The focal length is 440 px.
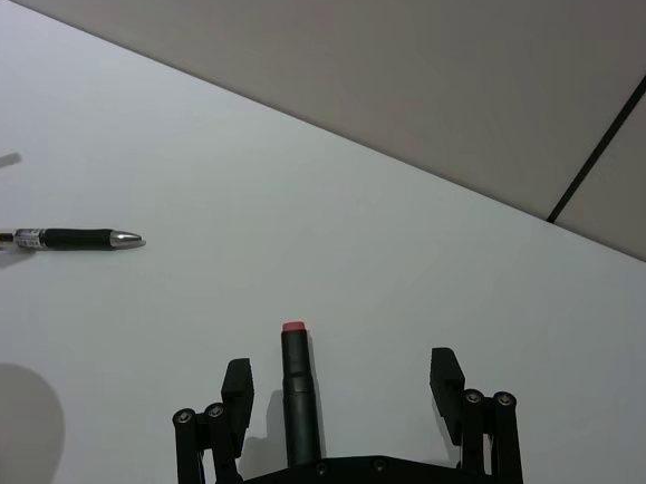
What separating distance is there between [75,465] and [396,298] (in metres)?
0.186

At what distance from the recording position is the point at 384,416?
0.738 ft

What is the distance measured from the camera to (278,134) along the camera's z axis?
1.104ft

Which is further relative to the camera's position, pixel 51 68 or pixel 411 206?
pixel 51 68

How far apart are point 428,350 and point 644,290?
0.139 m

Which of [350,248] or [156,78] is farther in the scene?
[156,78]

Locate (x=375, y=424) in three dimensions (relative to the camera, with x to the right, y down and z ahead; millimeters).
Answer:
(27, 93, 223)

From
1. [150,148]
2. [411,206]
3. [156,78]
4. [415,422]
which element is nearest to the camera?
[415,422]

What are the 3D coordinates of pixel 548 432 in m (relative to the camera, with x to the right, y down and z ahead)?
(0.114, 0.096, 0.219)

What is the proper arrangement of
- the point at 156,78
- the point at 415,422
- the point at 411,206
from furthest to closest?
the point at 156,78, the point at 411,206, the point at 415,422

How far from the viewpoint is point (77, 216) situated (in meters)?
0.297

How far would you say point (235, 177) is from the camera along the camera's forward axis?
0.314 meters

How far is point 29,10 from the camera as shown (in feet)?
1.427

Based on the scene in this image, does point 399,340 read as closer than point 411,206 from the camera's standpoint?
Yes

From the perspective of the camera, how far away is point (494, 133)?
25.6 centimetres

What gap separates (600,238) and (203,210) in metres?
0.257

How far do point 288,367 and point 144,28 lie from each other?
0.314 metres

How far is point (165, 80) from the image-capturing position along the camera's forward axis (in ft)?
1.224

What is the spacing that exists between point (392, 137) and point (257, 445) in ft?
0.693

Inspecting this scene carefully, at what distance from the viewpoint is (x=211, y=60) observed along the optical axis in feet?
1.160

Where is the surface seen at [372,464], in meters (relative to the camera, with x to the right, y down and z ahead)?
(0.013, 0.059, 0.116)

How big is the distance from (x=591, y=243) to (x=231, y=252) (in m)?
0.230

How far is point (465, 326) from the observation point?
0.822 ft
